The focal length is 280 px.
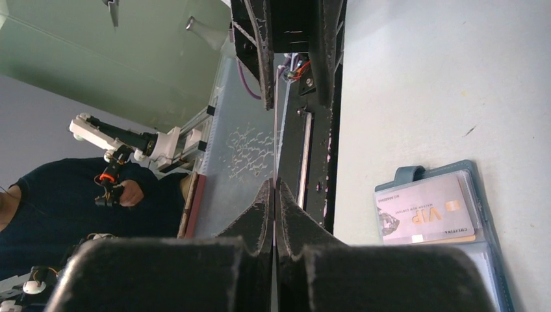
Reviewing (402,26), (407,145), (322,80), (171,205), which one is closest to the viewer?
(322,80)

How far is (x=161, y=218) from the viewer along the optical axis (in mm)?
1044

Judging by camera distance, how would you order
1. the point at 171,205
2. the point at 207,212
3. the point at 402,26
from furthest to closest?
the point at 171,205, the point at 207,212, the point at 402,26

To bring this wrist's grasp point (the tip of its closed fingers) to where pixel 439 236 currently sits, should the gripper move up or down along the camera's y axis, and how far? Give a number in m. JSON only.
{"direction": "down", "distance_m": 0.056}

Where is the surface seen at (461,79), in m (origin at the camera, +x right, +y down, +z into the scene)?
(0.193, -0.081, 0.292)

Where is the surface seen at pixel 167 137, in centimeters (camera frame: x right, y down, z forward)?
(-42.7, -7.2, 107.8)

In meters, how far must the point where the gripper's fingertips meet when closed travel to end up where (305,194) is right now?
0.290

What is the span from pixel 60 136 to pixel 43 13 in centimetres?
74.1

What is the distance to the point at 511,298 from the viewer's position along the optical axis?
0.209 m

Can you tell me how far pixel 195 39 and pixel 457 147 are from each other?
4.632 feet

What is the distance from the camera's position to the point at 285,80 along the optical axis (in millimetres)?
585

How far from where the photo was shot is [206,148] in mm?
845

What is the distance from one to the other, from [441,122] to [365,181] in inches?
4.26

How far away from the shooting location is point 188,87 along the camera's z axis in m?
1.708

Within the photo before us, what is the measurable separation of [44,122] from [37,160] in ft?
0.810

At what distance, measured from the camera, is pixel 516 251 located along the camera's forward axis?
0.215 m

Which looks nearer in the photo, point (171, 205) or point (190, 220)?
point (190, 220)

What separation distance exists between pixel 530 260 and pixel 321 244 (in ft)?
0.757

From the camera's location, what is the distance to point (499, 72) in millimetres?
265

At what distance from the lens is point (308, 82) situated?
507 millimetres

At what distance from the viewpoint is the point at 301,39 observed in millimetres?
206

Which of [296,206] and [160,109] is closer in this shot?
[296,206]

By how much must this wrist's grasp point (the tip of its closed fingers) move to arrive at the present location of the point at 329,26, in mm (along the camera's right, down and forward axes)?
(29, -85, -1)

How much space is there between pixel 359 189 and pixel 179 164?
0.808m

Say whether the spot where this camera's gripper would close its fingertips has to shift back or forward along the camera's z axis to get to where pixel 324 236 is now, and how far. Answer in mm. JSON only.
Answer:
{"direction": "back", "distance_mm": 71}

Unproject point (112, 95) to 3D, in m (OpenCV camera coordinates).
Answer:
(-1.076, -0.391, 1.803)

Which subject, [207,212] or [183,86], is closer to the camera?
[207,212]
